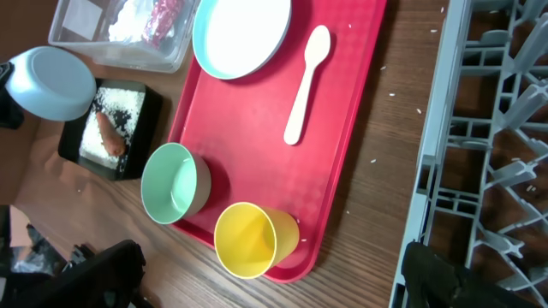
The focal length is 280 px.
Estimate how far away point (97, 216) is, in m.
0.565
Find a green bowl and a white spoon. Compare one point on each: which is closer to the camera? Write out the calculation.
Green bowl: pixel (175, 183), depth ≈ 45.2 cm
White spoon: pixel (318, 45), depth ≈ 36.1 cm
Depths: 36.1 < 45.2
Answer: white spoon
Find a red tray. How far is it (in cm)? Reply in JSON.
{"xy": [275, 174], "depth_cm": 37.3}
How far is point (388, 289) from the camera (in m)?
0.286
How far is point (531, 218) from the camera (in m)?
0.226
